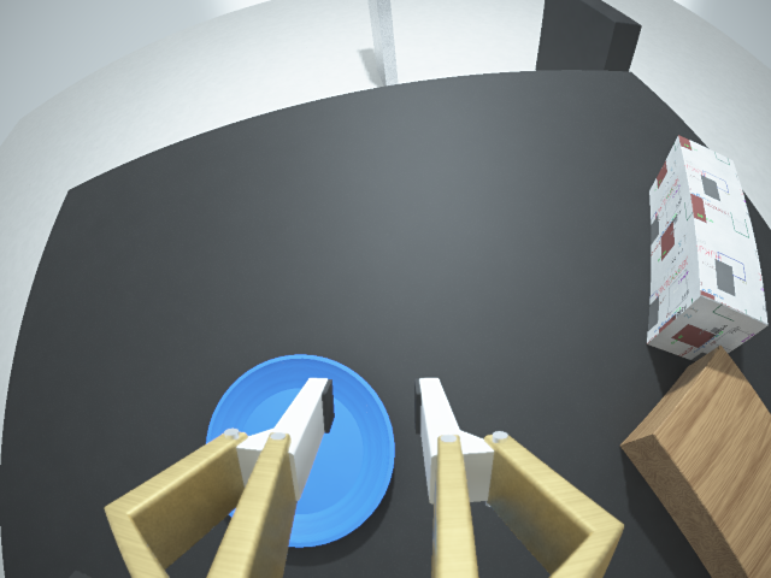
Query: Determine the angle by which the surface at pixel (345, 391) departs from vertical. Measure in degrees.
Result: 61
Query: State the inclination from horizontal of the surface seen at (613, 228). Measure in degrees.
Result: 0
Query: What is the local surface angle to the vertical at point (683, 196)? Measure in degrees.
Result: 0
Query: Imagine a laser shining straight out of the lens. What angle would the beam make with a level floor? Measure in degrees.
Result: 59
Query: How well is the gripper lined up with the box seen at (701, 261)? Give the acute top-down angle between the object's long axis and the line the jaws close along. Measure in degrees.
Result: 66
